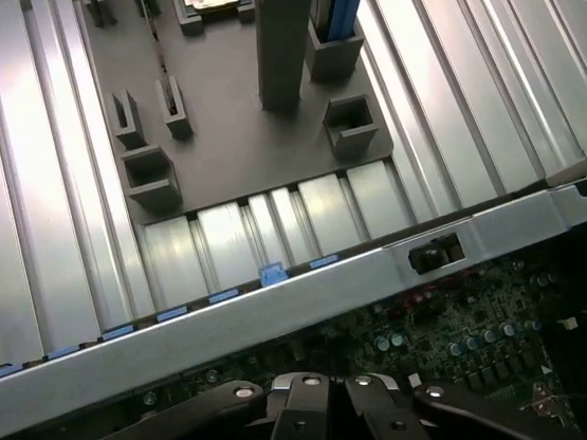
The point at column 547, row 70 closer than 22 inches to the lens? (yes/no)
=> Yes
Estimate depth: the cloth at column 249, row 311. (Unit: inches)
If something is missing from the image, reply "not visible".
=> not visible
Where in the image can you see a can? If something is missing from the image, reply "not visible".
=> not visible
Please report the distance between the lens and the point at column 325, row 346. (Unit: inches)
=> Around 11.1 inches
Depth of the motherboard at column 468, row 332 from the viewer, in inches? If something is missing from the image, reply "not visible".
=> Around 11.3 inches
